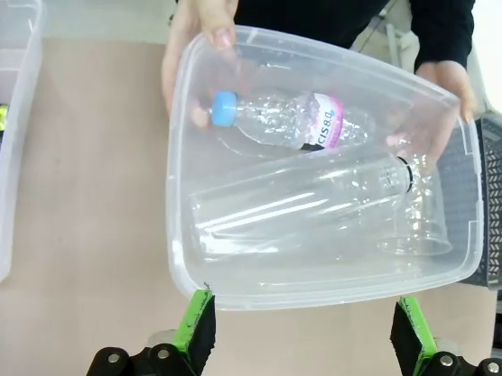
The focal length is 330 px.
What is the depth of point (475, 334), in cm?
63.8
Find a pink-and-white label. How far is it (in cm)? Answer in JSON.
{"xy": [325, 132], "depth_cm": 30.4}
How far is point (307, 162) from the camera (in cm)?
33.5
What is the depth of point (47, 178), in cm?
31.2
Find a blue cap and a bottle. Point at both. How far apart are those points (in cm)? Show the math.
Blue cap: at (225, 104), depth ≈ 27.8 cm
Bottle: at (309, 121), depth ≈ 29.9 cm
Offset across the image ≈ 7.7 cm
Depth offset = 29.9 − 27.8 = 2.1 cm
Straight-line distance = √(offset across the image² + depth offset²) = √(7.7² + 2.1²) = 8.0 cm
